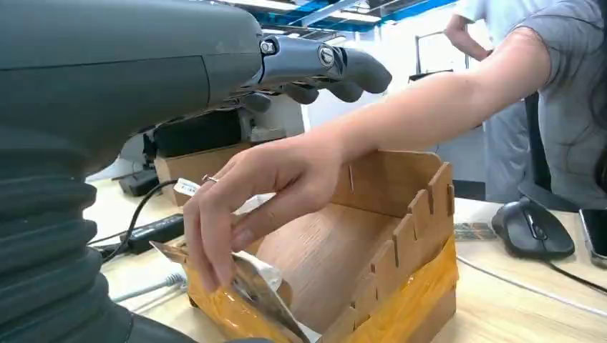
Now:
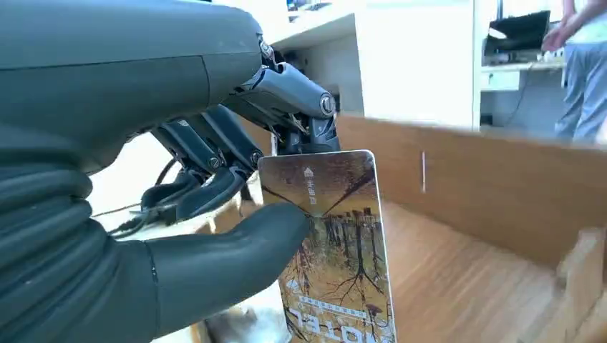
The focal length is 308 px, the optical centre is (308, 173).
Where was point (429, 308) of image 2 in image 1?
[354, 258]
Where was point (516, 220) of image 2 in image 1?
[399, 199]
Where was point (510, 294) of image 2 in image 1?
hidden
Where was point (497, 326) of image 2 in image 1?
hidden
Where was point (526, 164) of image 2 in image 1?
[398, 165]
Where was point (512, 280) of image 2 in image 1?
hidden
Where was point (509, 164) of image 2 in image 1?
[390, 167]
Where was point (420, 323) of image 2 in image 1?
[349, 266]
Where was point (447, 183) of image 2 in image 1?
[361, 184]
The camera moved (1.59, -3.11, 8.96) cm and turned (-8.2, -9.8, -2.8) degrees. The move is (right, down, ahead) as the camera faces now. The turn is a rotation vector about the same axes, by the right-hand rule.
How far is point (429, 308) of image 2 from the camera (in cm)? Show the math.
Match in image 1: (354, 258)
Lens distortion: small
Corrected for the turn = (354, 258) rotated by (8.2, 9.8, 2.8) degrees = (404, 218)
Parallax in y = 218 − 308 = -90 px
Pixels from centre = 218 − 173 = 45 px
Depth = (focal length × move down − pixels from centre × move ahead) ÷ parallax = (308 × (-3.11) − 45 × 8.96) ÷ (-90) = (-957.88 − 403.2) ÷ (-90) = -1361.08 ÷ (-90) = 15.1 cm
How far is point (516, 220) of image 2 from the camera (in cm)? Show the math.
Match in image 1: (399, 199)
Lens distortion: small
Corrected for the turn = (399, 199) rotated by (8.2, 9.8, 2.8) degrees = (459, 161)
Parallax in y = 161 − 220 = -59 px
Pixels from centre = 161 − 173 = -12 px
Depth = (focal length × move down − pixels from centre × move ahead) ÷ parallax = (308 × (-3.11) − (-12) × 8.96) ÷ (-59) = (-957.88 − (-107.52)) ÷ (-59) = -850.36 ÷ (-59) = 14.4 cm
